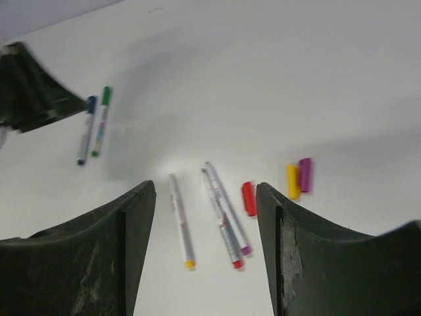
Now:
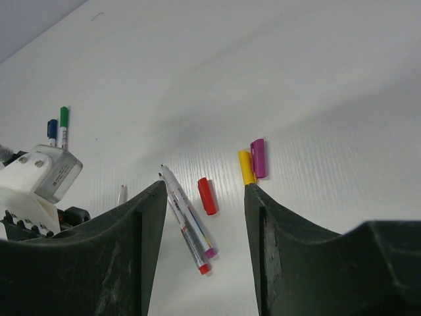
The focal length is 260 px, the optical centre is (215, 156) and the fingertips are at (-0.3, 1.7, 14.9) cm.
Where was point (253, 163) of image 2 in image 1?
[299, 177]
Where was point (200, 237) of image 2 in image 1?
[238, 235]
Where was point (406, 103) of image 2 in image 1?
out of view
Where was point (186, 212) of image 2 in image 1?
[226, 209]
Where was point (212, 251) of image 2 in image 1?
[247, 249]
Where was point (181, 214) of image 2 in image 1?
[221, 211]
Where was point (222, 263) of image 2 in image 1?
[256, 260]
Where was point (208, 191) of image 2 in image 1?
[251, 195]
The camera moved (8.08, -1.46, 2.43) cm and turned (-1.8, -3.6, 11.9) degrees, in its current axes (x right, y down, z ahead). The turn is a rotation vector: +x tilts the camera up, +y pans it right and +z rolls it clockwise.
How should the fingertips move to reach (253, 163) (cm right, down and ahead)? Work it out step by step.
In image 1: (299, 177)
Lens distortion: small
Corrected for the turn = (299, 177) rotated by (1.8, 3.6, -11.9) degrees = (319, 149)
Shift in x = 319 - 253 = 66 px
Pixels from centre = 319 - 215 = 104 px
Depth = (focal length * move right - pixels from centre * move ahead) / shift = (260 * 8.08 - 104 * 2.43) / 66 = (2100.8 - 252.72) / 66 = 1848.08 / 66 = 28.0 cm
Right of the camera = (x - centre x) * depth / focal length = (253 - 215) * 28.0 / 260 = 4.1 cm
Down from the camera = (y - centre y) * depth / focal length = (163 - 156) * 28.0 / 260 = 0.8 cm
Offset = (right, down, depth) - fingertips = (4.1, 0.8, 28.0) - (-0.3, 1.7, 14.9) = (4.4, -0.9, 13.1) cm
Between the fingers? no
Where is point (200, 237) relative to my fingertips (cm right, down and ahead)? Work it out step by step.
In image 1: (238, 235)
Lens distortion: small
Corrected for the turn = (238, 235) rotated by (1.8, 3.6, -11.9) degrees = (269, 219)
Shift in x = 269 - 200 = 69 px
Pixels from centre = 269 - 215 = 54 px
Depth = (focal length * move right - pixels from centre * move ahead) / shift = (260 * 8.08 - 54 * 2.43) / 69 = (2100.8 - 131.22) / 69 = 1969.58 / 69 = 28.5 cm
Right of the camera = (x - centre x) * depth / focal length = (200 - 215) * 28.5 / 260 = -1.6 cm
Down from the camera = (y - centre y) * depth / focal length = (237 - 156) * 28.5 / 260 = 8.9 cm
Offset = (right, down, depth) - fingertips = (-1.6, 8.9, 28.5) - (-0.3, 1.7, 14.9) = (-1.3, 7.2, 13.6) cm
Between the fingers? no
